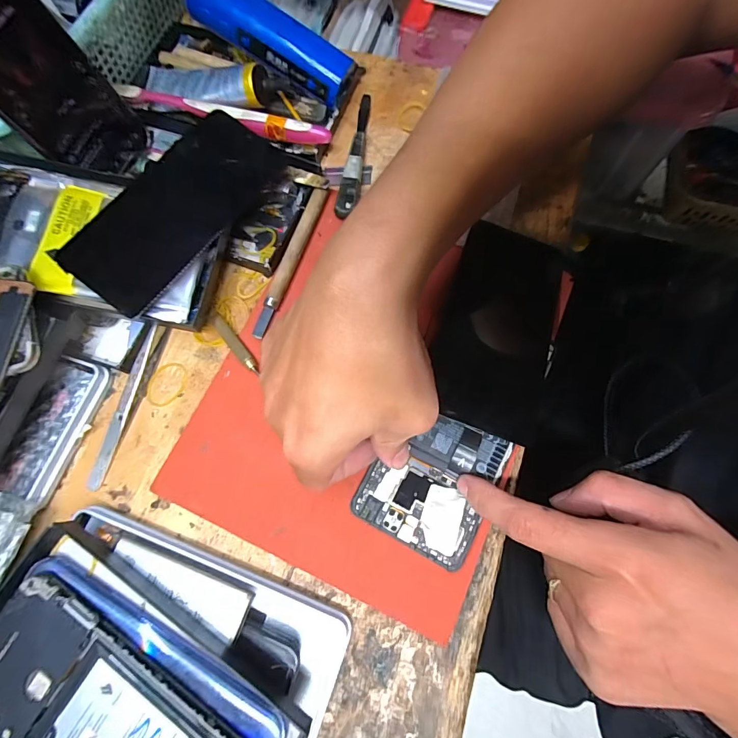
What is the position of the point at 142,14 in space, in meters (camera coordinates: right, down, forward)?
(-0.186, -0.292, 0.336)

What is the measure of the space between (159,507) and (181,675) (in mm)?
96

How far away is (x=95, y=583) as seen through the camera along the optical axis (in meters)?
0.223

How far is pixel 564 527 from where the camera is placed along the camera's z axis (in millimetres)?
195

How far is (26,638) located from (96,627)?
3.4 cm

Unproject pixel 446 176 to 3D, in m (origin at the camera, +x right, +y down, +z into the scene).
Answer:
(0.032, -0.079, 0.167)

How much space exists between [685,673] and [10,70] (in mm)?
481

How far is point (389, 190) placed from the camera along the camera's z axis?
0.565ft

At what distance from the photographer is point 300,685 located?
0.229 m

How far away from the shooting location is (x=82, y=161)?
29.8 cm

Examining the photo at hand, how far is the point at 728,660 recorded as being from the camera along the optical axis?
0.172 m

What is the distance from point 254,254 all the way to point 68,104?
156mm

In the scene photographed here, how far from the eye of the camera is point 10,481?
0.253m

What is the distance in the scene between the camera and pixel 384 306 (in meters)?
0.166

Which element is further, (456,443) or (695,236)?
(695,236)

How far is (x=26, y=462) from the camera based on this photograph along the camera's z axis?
0.838 ft

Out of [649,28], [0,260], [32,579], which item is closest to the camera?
[649,28]

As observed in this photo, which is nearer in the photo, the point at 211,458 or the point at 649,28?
the point at 649,28

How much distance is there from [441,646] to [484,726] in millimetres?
880

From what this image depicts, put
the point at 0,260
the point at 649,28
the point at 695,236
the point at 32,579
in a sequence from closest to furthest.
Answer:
the point at 649,28
the point at 32,579
the point at 0,260
the point at 695,236

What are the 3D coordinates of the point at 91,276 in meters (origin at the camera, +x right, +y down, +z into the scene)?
(-0.179, -0.060, 0.264)

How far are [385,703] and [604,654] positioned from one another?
4.74 inches
